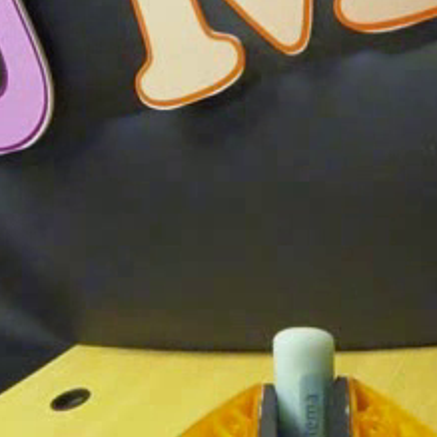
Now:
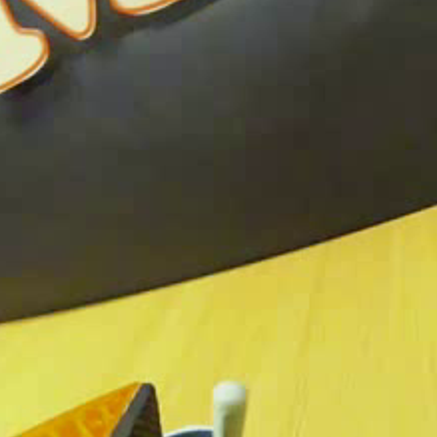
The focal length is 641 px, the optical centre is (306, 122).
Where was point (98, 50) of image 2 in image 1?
[310, 71]
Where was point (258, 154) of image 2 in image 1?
out of view
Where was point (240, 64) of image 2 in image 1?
out of view
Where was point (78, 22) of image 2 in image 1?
[288, 32]
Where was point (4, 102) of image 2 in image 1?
[184, 117]
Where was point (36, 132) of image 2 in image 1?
[218, 156]
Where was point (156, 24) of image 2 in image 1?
[390, 48]
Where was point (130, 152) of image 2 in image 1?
[334, 200]
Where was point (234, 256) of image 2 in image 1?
[435, 338]
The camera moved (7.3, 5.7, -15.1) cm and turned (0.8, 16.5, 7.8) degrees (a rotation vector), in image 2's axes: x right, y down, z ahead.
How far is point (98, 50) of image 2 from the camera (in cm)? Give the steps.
In image 1: (310, 71)
Lens distortion: too large to triangulate
Estimated depth ≈ 69.8 cm
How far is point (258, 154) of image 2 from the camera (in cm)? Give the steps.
In image 1: out of view, so can't triangulate
Estimated depth ≈ 71.1 cm
